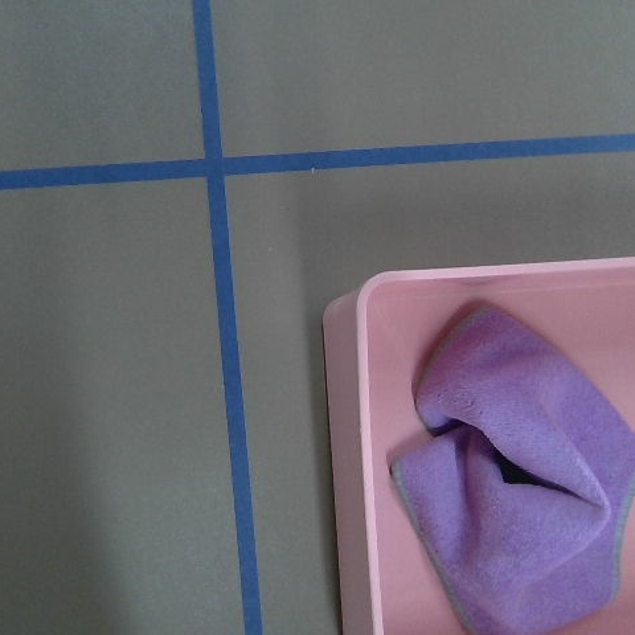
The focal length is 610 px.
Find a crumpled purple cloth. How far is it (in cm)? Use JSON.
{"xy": [520, 462], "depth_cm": 30.6}
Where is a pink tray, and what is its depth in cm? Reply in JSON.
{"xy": [392, 397], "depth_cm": 36.1}
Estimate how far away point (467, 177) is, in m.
0.36
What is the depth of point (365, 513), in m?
0.26
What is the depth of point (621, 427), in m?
0.35
